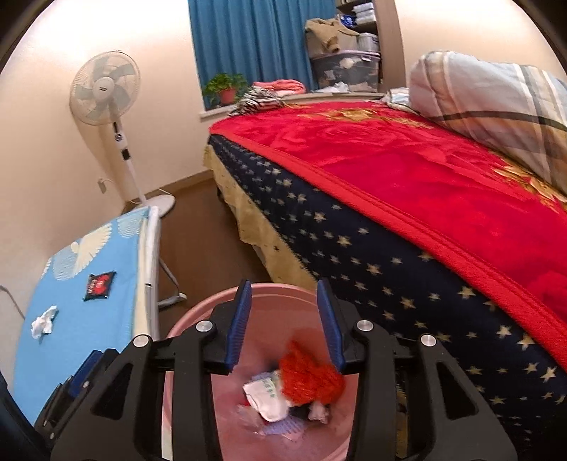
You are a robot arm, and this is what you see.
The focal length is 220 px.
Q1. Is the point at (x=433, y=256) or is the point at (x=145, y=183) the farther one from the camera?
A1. The point at (x=145, y=183).

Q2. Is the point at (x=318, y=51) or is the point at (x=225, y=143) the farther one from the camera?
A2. The point at (x=318, y=51).

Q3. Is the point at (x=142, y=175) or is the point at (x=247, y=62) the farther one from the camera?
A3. The point at (x=247, y=62).

